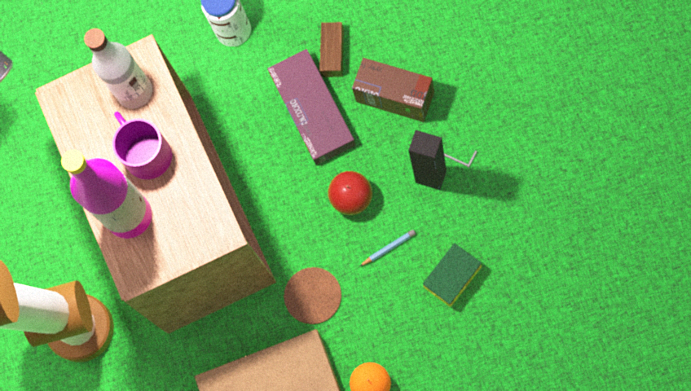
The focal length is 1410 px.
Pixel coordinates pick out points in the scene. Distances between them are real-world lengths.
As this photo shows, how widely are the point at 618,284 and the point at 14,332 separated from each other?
1060 millimetres

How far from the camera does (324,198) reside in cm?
250.1

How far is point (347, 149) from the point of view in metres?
2.518

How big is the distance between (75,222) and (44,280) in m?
0.117

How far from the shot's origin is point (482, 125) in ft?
8.217

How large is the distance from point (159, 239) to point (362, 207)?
40.0 centimetres

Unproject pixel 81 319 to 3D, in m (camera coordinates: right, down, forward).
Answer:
(-0.431, 0.203, 2.299)

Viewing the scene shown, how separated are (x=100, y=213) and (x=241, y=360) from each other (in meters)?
0.450

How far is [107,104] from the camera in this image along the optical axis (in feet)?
7.468

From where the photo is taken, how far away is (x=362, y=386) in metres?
2.344

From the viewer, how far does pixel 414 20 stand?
257.2cm

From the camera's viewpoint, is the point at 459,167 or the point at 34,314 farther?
the point at 459,167

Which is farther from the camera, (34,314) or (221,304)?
(221,304)

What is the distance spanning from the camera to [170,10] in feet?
8.629

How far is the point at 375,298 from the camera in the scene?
8.015 ft

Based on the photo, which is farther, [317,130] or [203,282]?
[317,130]

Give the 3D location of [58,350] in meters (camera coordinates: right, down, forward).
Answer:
(-0.498, 0.269, 2.444)
